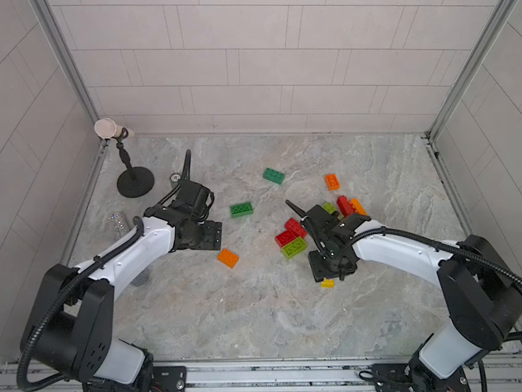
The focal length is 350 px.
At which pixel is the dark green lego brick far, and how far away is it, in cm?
(270, 174), 108.2 cm
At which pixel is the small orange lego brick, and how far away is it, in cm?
(332, 183), 105.8 cm
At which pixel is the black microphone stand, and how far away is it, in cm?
(133, 182), 105.7 cm
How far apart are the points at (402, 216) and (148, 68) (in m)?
0.87
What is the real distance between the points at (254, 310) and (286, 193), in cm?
35.7
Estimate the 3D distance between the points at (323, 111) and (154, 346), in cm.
84.3
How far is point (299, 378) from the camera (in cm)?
75.0
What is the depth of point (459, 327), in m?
0.52
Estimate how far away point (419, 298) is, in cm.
85.7
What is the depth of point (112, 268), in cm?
47.6
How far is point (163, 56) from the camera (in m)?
1.01
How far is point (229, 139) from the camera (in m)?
1.20
